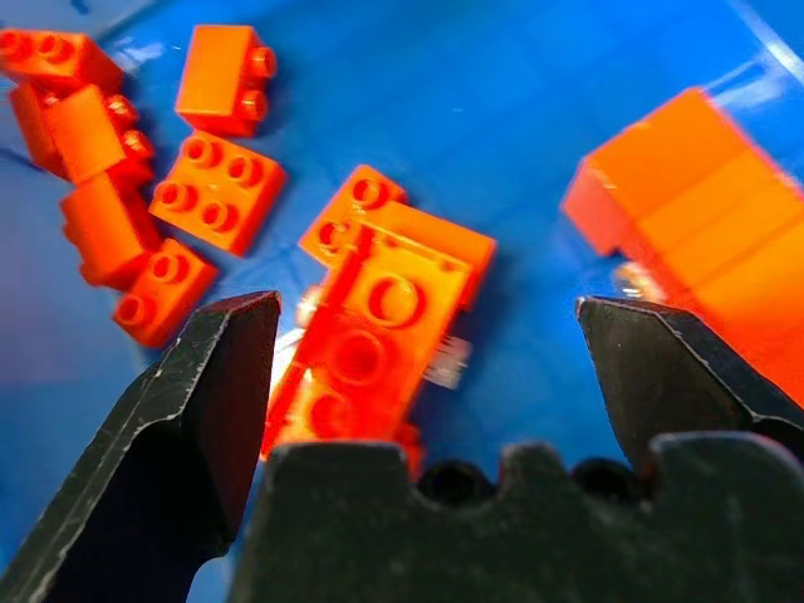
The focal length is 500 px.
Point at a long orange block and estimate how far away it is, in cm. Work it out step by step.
Location: (109, 226)
Endpoints: (86, 182), (132, 281)
Apparent size = √((132 − 86)² + (281 − 182)²) = 109 px
Real size ≈ 3.4 cm
Depth = focal length × real size / apparent size = 500 × 3.4 / 109 = 15.6 cm
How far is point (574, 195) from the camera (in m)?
0.13
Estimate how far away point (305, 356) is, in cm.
12.7
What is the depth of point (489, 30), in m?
0.16
